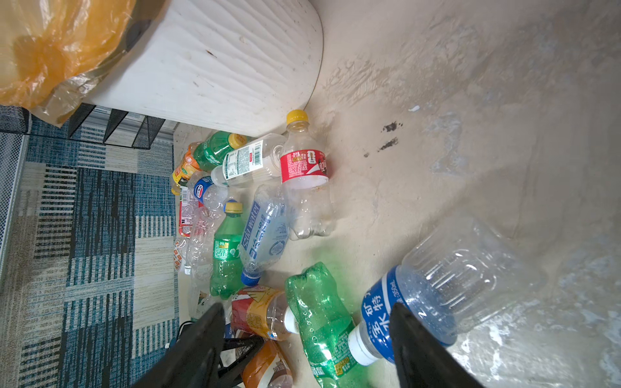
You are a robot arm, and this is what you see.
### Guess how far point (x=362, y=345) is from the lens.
20.0cm.

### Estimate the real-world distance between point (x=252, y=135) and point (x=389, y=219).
25.2cm.

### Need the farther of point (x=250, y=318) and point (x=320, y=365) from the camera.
Point (x=250, y=318).

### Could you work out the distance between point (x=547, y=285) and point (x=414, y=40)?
23.2cm.

